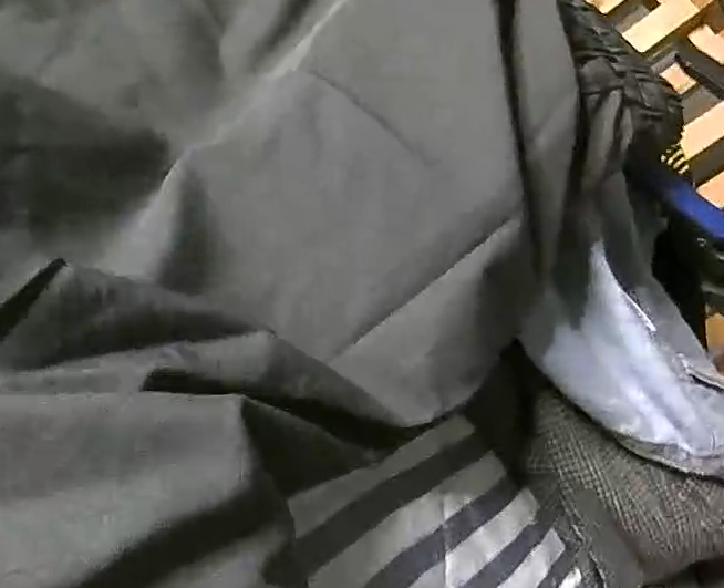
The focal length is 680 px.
Looking at this photo, what's the depth of point (211,192)? Measure in centimetres. Answer: 18.9
Looking at this photo, what's the depth of point (497,267)? Measure in centimetres. Answer: 18.5
Looking at this photo, what's the depth of point (241,73)? Measure in centimetres. Answer: 23.3
Looking at this photo, what's the depth of point (380,173)? Measure in centimetres. Answer: 19.3
Looking at this photo, what's the depth of point (612,495)? Measure in centimetres. Answer: 23.6
Looking at this photo, what's the depth of point (132,183)? Measure in centimetres. Answer: 18.5
